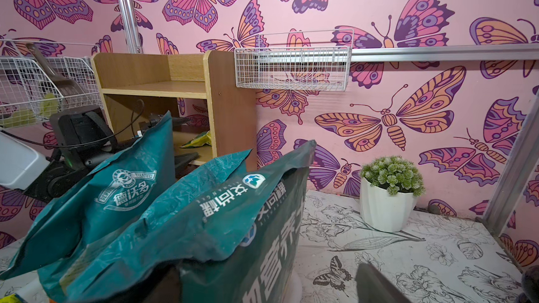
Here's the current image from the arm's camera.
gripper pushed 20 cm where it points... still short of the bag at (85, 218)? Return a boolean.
false
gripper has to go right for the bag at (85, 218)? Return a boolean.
false
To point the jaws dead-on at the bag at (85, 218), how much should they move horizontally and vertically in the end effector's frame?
left 19.9 cm, down 6.7 cm
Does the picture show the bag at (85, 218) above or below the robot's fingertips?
above
